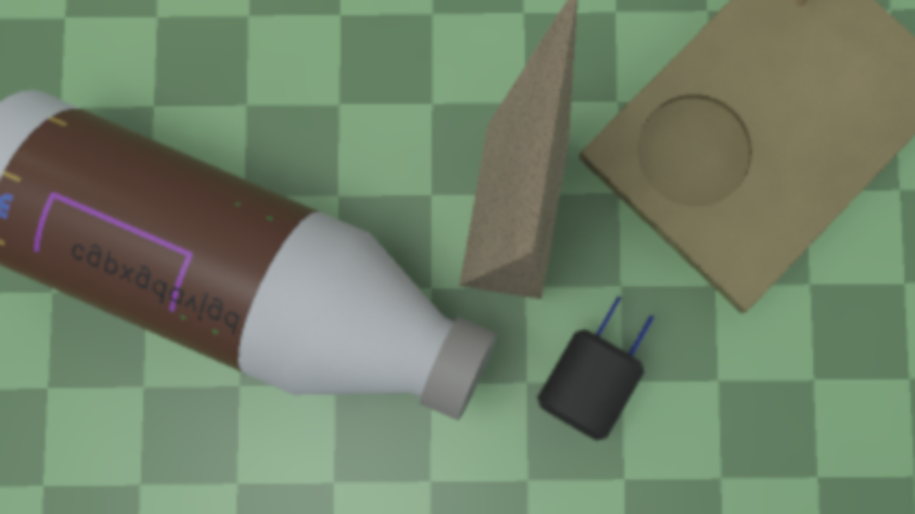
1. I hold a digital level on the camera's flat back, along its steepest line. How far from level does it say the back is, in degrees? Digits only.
8
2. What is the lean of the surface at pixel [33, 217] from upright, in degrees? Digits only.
72
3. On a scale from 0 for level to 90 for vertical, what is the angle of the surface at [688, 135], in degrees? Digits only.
0
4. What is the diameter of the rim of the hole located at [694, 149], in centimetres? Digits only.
4
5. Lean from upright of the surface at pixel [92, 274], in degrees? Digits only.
52
